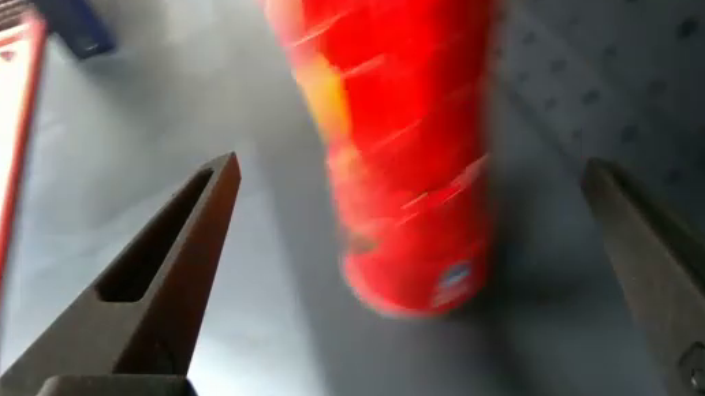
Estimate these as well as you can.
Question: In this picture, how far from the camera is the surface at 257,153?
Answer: 26.6 cm.

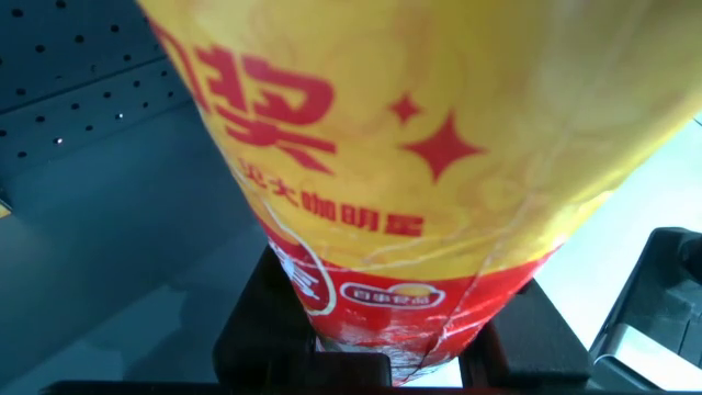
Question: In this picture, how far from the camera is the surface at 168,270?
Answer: 26.5 cm.

